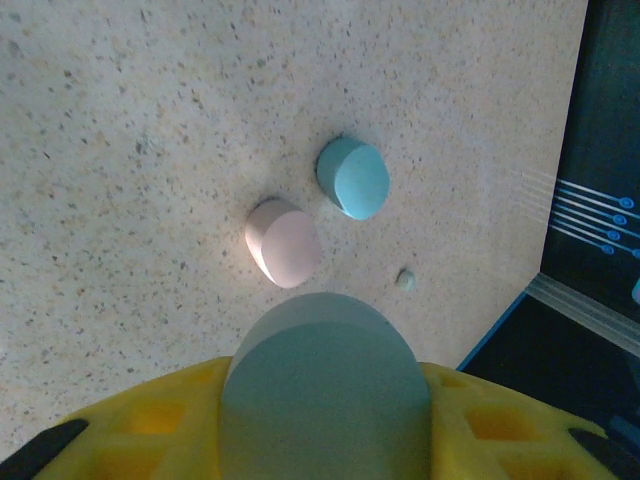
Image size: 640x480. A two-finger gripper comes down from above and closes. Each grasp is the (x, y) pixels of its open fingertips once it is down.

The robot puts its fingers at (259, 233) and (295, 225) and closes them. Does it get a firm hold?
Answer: No

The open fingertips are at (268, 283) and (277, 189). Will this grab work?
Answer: Yes

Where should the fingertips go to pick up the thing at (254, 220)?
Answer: [[235, 268], [313, 212]]

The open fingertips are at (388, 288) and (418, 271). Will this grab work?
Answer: Yes

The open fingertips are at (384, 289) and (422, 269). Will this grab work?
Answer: Yes

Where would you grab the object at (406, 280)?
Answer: [[391, 271], [414, 285]]

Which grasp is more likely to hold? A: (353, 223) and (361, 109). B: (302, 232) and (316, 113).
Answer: A

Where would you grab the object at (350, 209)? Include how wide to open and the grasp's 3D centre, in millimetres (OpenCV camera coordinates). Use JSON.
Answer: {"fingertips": [[333, 226], [358, 116]], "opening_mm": 79, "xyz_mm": [17, -44, 265]}

